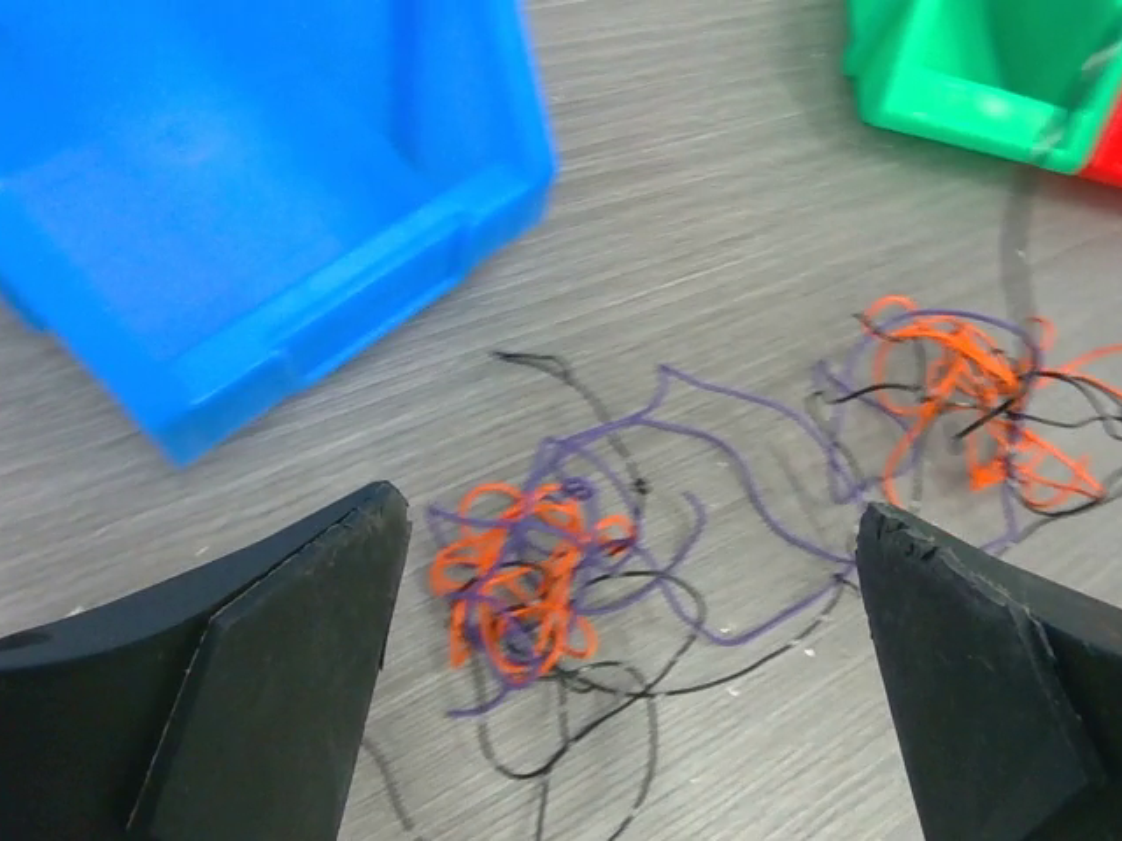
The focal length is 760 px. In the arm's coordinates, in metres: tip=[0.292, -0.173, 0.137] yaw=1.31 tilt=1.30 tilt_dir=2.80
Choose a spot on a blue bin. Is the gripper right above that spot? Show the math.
Blue bin: pixel (221, 176)
Where the gripper would land: (544, 613)
Error right in the picture ≈ -0.130 m
Error up in the picture ≈ 0.157 m
Picture right, in the arm's axes = (cos(yaw), sin(yaw)) = (cos(1.31), sin(1.31)) = (0.258, 0.966)
Picture up, in the arm's axes = (-sin(yaw), cos(yaw)) = (-0.966, 0.258)
Move = error right × picture right + error up × picture up = -0.130 × (0.258, 0.966) + 0.157 × (-0.966, 0.258) = (-0.185, -0.085) m
Goal = tip + move = (0.292, -0.173) + (-0.185, -0.085) = (0.107, -0.258) m
Length of the move = √((-0.185)² + (-0.085)²) = 0.204 m
Lined up (within 0.02 m)? 0.204 ≥ 0.02, so no
